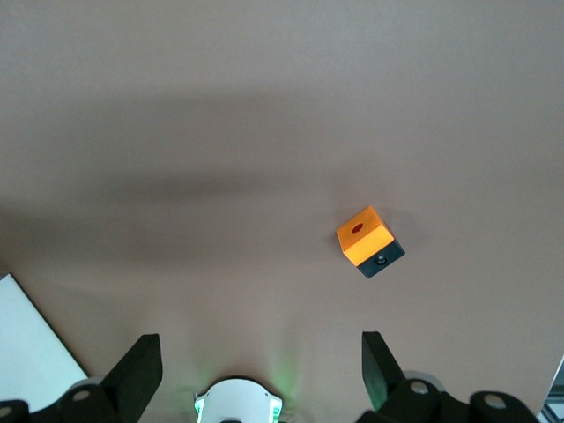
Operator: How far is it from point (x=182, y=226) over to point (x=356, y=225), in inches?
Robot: ~11.3in
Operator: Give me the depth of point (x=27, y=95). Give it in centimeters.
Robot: ~48.9cm
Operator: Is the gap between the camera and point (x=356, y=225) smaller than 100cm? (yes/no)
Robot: yes
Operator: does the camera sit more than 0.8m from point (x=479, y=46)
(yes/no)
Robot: no
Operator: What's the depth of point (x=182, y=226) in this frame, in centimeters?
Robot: ~57.4cm
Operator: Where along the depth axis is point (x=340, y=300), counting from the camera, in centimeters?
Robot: ~63.8cm
